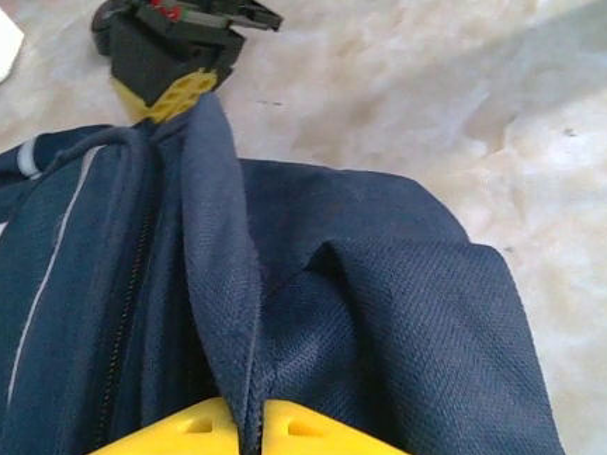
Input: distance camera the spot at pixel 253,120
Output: around 401 mm
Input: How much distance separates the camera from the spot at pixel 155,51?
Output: around 304 mm
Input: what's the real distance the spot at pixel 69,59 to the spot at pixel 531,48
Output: around 408 mm
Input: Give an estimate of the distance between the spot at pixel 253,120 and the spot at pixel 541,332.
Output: around 235 mm
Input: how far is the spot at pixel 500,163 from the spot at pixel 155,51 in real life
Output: around 205 mm
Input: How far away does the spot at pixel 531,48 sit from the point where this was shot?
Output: around 367 mm
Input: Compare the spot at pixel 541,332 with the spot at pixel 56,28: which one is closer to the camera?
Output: the spot at pixel 541,332
